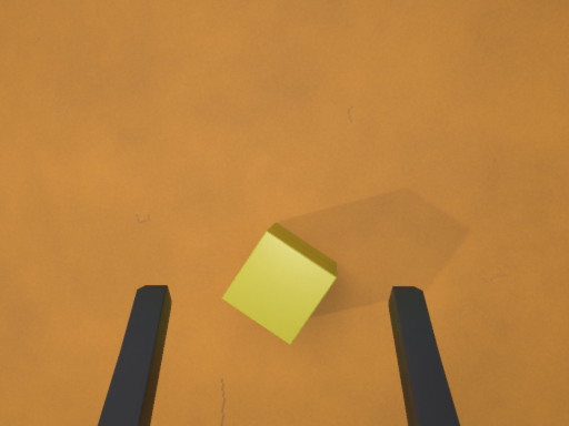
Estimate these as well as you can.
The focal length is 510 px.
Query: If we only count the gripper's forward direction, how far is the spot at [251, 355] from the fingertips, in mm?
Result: Close to 27 millimeters.
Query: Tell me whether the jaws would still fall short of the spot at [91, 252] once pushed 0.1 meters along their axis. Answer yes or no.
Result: no
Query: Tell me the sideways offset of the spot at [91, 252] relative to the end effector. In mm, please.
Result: I'd say 73 millimeters to the left.
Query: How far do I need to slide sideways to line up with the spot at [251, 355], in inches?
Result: Around 0.4 inches to the left.
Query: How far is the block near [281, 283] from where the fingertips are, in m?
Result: Roughly 0.046 meters.
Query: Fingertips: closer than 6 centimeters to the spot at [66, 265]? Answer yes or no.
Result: no
